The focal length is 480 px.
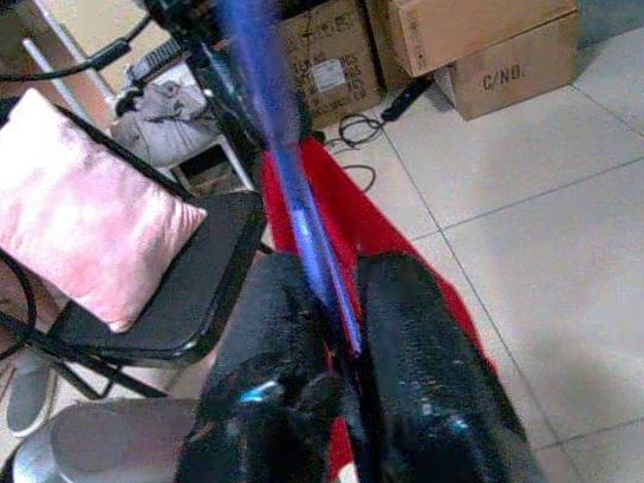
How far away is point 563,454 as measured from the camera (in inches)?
31.36

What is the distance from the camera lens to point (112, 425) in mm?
363

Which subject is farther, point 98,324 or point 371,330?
point 98,324

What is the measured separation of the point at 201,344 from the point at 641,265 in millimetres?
850

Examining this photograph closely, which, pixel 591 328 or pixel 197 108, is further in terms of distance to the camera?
pixel 197 108

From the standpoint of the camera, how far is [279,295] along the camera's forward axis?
73mm

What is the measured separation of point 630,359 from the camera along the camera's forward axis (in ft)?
2.805

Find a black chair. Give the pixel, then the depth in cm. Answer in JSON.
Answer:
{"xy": [180, 302], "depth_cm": 85.3}

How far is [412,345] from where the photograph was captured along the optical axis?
0.209 feet

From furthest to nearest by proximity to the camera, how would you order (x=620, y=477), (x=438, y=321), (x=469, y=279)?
(x=469, y=279) > (x=620, y=477) > (x=438, y=321)

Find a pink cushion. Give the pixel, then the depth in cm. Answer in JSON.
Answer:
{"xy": [54, 202], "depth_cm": 80.5}

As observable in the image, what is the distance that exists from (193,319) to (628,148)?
1.061 m

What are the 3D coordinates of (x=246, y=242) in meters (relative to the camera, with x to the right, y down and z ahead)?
(-0.144, 0.002, 0.900)

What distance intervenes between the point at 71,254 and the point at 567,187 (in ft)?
3.532

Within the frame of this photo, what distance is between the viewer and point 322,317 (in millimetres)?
75

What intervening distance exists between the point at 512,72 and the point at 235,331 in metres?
1.462

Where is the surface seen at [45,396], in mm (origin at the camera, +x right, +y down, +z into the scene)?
(-798, 447, 1337)

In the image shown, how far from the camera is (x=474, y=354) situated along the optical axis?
6.4 centimetres

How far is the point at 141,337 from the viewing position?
83.7cm
